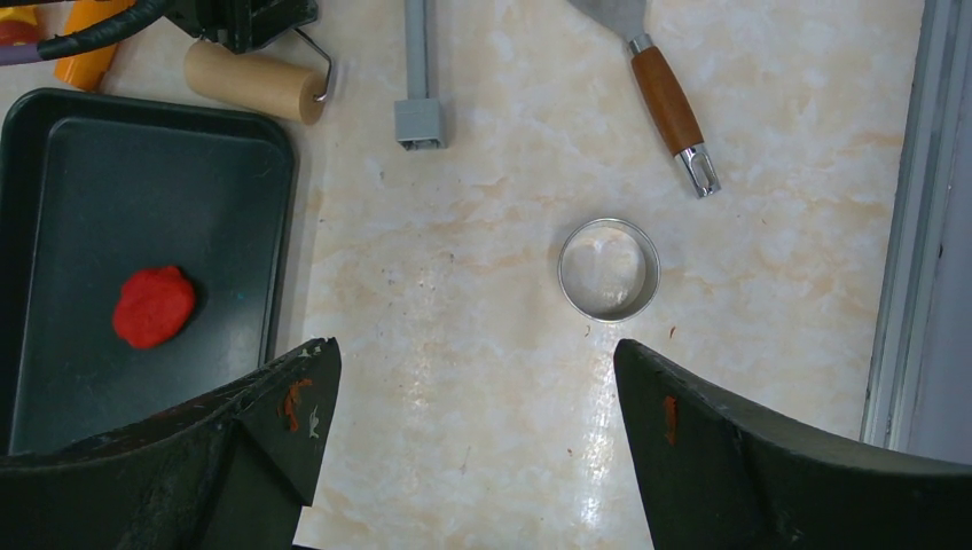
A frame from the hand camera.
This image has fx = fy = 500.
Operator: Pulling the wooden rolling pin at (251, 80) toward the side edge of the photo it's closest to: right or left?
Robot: left
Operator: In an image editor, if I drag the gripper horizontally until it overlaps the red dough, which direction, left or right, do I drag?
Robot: left
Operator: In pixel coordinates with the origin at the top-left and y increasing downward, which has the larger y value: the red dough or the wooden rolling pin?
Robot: the red dough
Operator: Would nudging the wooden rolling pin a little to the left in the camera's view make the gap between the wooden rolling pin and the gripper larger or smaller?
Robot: larger
